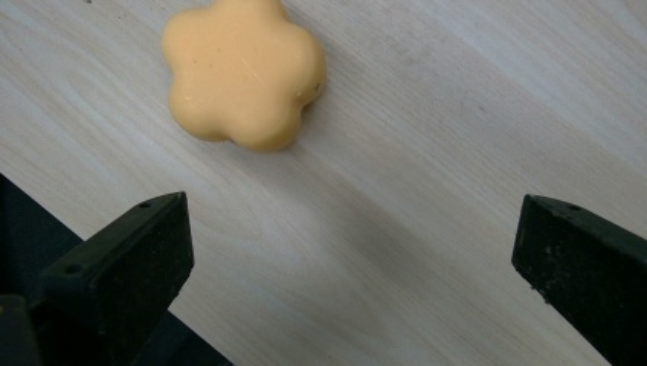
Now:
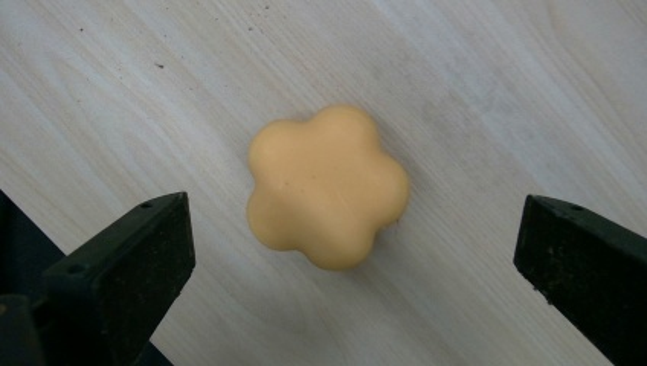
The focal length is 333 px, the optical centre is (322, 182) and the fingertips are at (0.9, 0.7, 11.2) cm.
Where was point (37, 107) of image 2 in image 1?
out of view
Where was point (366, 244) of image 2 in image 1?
[282, 110]
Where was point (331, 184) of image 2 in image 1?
[236, 54]
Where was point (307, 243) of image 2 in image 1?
[226, 120]
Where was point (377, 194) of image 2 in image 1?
[282, 56]
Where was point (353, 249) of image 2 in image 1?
[268, 116]
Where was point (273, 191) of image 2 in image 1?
[185, 72]
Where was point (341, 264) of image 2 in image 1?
[261, 136]
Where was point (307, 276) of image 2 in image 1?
[254, 179]
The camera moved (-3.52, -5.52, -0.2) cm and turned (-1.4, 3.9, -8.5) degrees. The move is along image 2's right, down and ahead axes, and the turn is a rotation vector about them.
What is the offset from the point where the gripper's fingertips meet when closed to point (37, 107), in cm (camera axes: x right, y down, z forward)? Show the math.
Match in image 1: out of view, so can't triangulate
Depth ≈ 15.8 cm
Right of the camera ≈ -13.7 cm
Down from the camera ≈ -3.6 cm
Offset = (right, down, depth) - fingertips = (-13.7, -3.6, 15.8) - (0.9, 0.7, 11.2) = (-14.6, -4.3, 4.6) cm
If I closed now, would that point be between the fingertips? no
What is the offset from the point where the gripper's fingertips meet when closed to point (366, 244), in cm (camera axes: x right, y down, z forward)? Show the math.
Match in image 1: (282, 110)
Lens distortion: small
Corrected for the turn = (282, 110) rotated by (1.4, -3.9, 8.5) degrees = (270, 94)
Disparity in y = 94 - 244 = -150 px
Pixels from centre = 94 - 182 = -88 px
Depth = (focal length · move down - pixels from centre · move ahead) / disparity = (333 · (-5.52) - (-88) · (-0.2)) / (-150) = (-1838.16 - 17.6) / (-150) = -1855.76 / (-150) = 12.4 cm
Right of the camera = (x - centre x) · depth / focal length = (366 - 322) · 12.4 / 333 = 1.6 cm
Down from the camera = (y - centre y) · depth / focal length = (244 - 182) · 12.4 / 333 = 2.3 cm
Offset = (right, down, depth) - fingertips = (1.6, 2.3, 12.4) - (0.9, 0.7, 11.2) = (0.7, 1.6, 1.2) cm
If I closed now, would that point be between the fingertips? no
